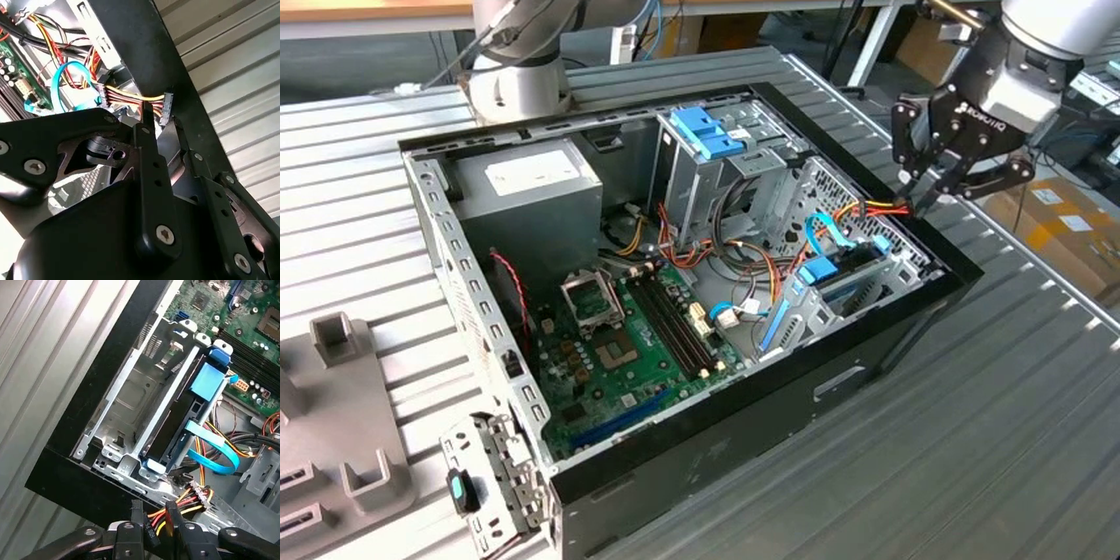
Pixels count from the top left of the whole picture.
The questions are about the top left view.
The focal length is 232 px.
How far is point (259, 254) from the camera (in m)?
0.094
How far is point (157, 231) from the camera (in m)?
0.065
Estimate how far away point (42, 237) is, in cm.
5.7
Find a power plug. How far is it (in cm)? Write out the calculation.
Pixel: (166, 104)
Endpoints: (163, 127), (170, 92)
Size in pixels = √((170 − 163)² + (127 − 92)²) = 36 px
Physical size ≈ 2.5 cm
Depth = focal length × physical size / size in pixels = 232 × 2.5 / 36 = 16.1 cm
